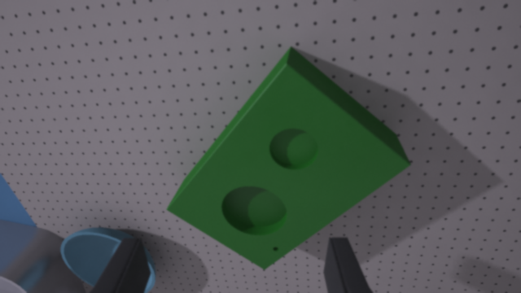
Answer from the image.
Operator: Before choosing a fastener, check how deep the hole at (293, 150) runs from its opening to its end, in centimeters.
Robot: 0.5cm
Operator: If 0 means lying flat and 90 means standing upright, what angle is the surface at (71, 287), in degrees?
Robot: 90 degrees
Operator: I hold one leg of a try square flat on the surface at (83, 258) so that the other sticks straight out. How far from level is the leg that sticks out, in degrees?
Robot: 41 degrees
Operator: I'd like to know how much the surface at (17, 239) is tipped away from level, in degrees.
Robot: 90 degrees
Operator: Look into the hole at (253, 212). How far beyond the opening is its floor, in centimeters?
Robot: 0.8cm
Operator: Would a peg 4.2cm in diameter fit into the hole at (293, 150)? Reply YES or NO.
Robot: NO
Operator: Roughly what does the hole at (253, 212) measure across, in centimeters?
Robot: 4.3cm
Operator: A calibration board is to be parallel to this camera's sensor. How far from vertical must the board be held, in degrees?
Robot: 57 degrees
